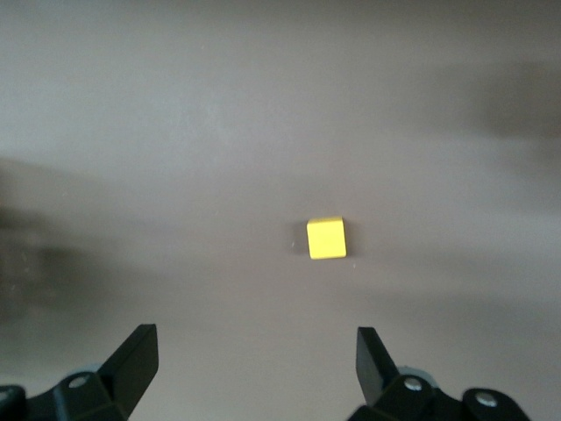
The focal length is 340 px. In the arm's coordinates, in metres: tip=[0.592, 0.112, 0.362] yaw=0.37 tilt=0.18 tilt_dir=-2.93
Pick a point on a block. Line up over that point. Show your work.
Block: pixel (327, 239)
Spot straight below the gripper: (312, 234)
Error right in the picture ≈ 0.019 m
Error up in the picture ≈ -0.005 m
Picture right, in the arm's axes = (cos(yaw), sin(yaw)) = (cos(0.37), sin(0.37)) = (0.932, 0.362)
Picture up, in the arm's axes = (-sin(yaw), cos(yaw)) = (-0.362, 0.932)
Move = error right * picture right + error up * picture up = 0.019 * (0.932, 0.362) + (-0.005) * (-0.362, 0.932) = (0.020, 0.002) m
New position = tip + move = (0.592, 0.112) + (0.020, 0.002) = (0.612, 0.114) m
Length of the move = sqrt(0.020^2 + 0.002^2) = 0.02010 m
Already lined up (within 0.02 m)? 0.02010 >= 0.02, so no
